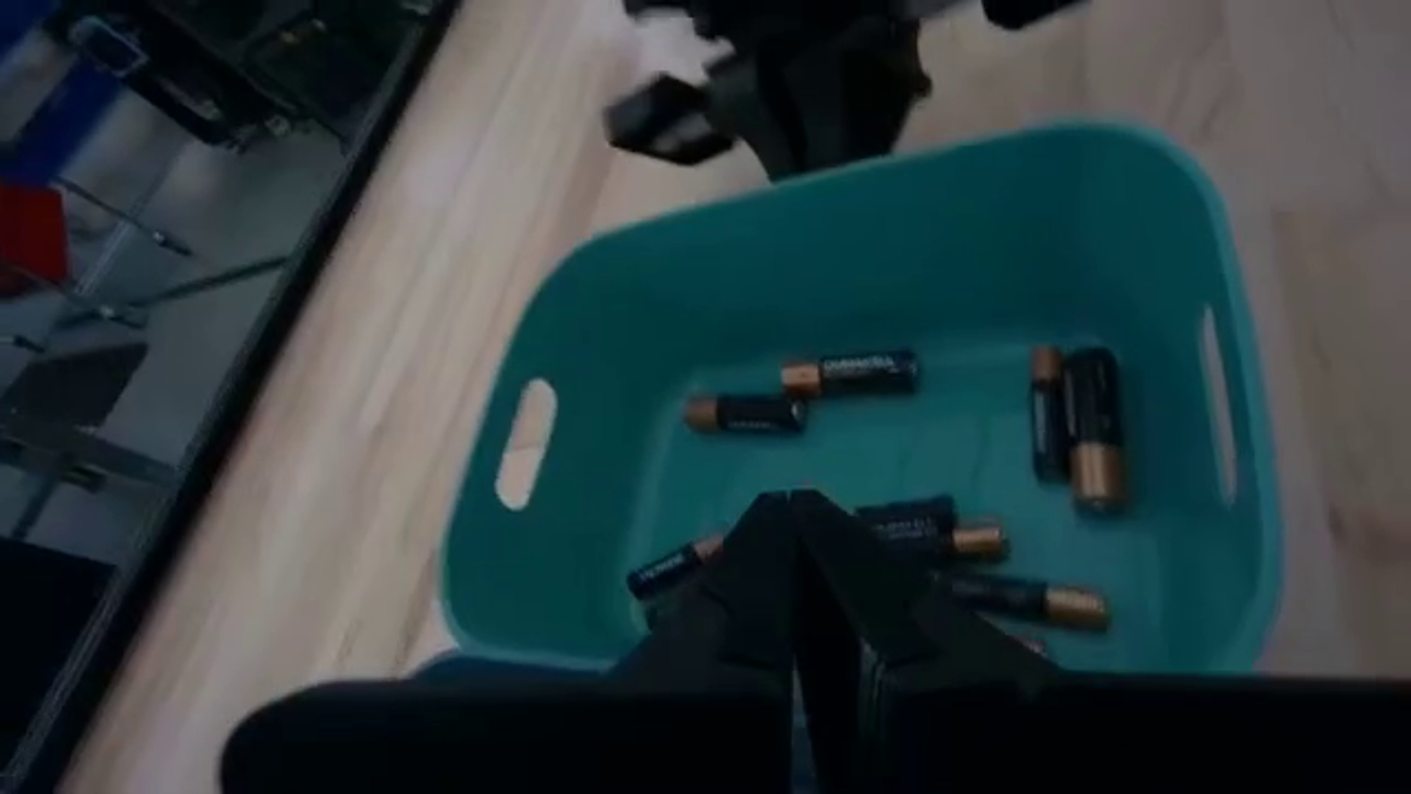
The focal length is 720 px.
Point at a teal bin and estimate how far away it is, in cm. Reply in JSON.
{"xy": [973, 252], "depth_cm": 22.0}
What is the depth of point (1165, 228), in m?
0.174
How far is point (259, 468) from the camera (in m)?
0.455
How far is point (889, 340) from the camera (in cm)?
26.0
